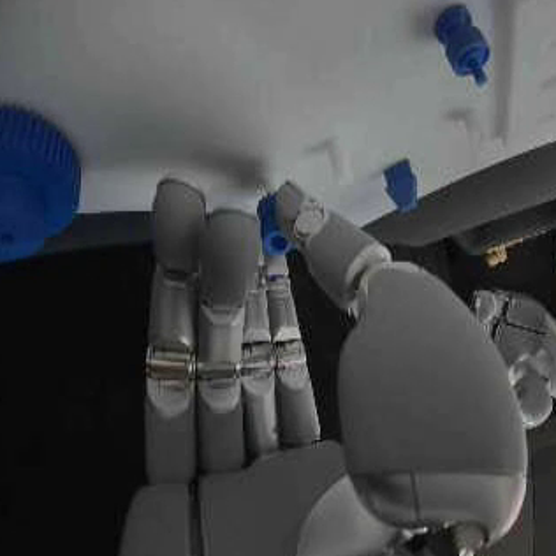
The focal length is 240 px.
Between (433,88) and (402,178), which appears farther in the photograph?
(402,178)

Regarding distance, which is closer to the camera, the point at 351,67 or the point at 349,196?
the point at 351,67

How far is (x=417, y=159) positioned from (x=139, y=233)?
0.19 metres

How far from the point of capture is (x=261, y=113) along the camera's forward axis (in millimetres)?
86

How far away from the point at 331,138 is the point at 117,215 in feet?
0.39

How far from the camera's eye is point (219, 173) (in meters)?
0.12

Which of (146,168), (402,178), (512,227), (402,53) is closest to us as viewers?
(402,53)

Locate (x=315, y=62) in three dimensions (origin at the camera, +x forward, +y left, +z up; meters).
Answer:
(0.067, -0.010, 0.058)

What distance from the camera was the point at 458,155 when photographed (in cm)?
12.9

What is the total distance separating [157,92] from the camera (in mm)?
65

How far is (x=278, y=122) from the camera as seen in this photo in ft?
0.30

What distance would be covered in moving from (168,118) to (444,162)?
17.1cm

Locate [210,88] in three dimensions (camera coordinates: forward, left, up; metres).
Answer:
(0.070, 0.024, 0.050)

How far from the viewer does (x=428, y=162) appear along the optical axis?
0.455ft

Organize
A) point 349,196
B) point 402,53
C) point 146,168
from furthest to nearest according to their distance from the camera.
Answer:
point 349,196 → point 146,168 → point 402,53

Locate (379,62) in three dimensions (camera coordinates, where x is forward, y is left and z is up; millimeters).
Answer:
(67, -33, 63)

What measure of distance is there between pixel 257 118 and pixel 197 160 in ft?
0.10

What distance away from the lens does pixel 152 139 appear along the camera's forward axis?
82 millimetres

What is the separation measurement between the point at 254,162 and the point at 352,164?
0.06m

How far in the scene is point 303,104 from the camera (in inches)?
3.34

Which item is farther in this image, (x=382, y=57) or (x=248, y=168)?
(x=248, y=168)

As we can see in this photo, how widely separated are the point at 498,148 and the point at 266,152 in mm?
168

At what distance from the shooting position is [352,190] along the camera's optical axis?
0.542 ft
